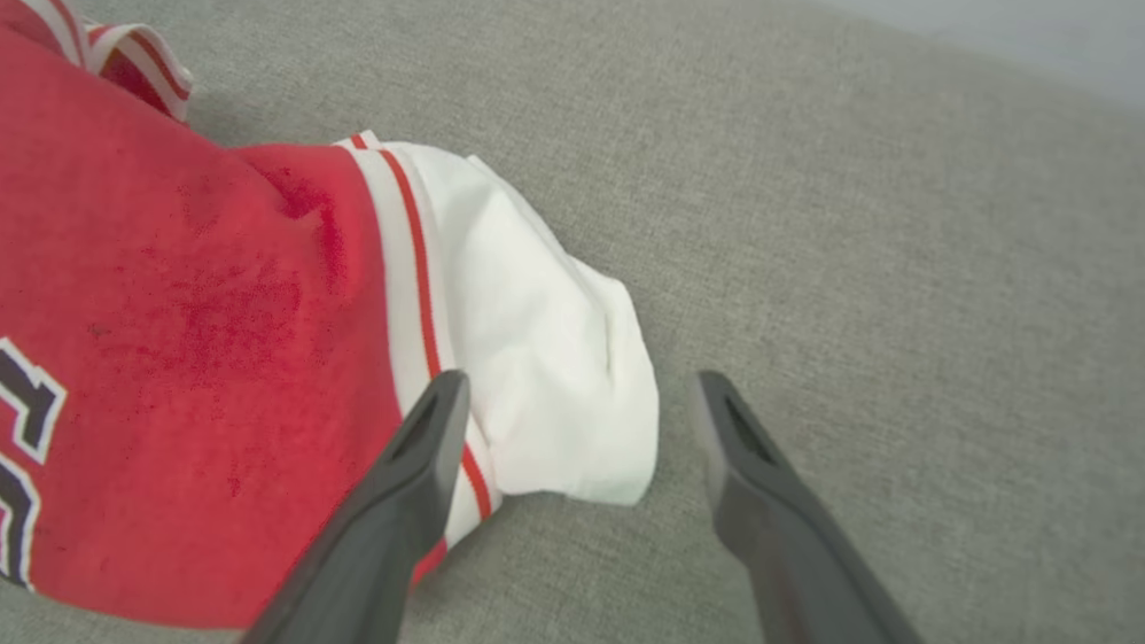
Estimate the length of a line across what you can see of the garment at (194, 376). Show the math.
Actual span ≈ 12.6 cm
Endpoints: (93, 607), (296, 146)
Span in pixels = √((296 − 93)² + (607 − 146)²) = 504 px
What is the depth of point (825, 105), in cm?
22.2
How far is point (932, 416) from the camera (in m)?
0.17
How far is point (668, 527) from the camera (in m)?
0.15
